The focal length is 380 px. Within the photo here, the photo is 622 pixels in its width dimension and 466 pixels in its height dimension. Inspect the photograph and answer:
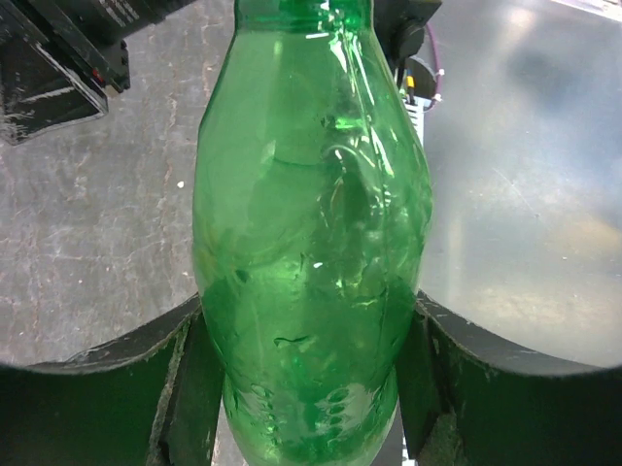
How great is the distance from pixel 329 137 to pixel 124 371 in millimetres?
56

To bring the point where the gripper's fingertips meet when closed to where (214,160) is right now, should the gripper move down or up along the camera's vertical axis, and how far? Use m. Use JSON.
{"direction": "up", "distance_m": 0.035}

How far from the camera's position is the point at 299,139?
75 millimetres

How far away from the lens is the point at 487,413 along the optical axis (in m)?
0.059

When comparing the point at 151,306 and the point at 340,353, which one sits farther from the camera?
the point at 151,306

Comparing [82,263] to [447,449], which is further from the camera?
[82,263]

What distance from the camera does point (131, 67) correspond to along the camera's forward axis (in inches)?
17.33

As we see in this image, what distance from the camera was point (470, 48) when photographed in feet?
1.870

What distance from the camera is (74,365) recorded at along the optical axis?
0.066 metres

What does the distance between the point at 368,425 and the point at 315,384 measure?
3.0 centimetres

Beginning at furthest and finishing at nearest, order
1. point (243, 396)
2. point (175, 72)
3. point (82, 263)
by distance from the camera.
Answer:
1. point (175, 72)
2. point (82, 263)
3. point (243, 396)

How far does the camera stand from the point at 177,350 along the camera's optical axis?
0.079 m

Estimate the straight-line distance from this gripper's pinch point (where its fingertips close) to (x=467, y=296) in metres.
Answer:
0.348

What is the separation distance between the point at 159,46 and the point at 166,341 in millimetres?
477

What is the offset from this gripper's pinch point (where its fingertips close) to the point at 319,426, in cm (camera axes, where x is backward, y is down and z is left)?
(4.7, 3.3, -0.3)

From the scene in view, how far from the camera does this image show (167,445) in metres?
0.072

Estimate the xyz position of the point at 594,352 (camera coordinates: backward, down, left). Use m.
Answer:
(-0.456, 0.144, -0.336)

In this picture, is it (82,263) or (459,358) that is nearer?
(459,358)

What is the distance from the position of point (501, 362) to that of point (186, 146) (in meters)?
0.418

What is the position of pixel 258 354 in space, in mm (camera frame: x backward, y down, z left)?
(-92, 29, 14)

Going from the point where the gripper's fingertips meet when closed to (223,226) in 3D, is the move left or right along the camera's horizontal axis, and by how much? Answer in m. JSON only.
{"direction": "left", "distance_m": 0.018}

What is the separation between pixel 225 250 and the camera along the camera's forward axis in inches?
3.23

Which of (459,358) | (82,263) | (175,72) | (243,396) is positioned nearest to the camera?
(459,358)

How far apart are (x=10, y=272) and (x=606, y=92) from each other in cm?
83.9

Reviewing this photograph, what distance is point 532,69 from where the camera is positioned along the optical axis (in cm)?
58.5

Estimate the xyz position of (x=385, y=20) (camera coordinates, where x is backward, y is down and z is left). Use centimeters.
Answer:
(-39.1, -22.1, -7.1)

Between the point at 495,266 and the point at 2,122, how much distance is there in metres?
0.490
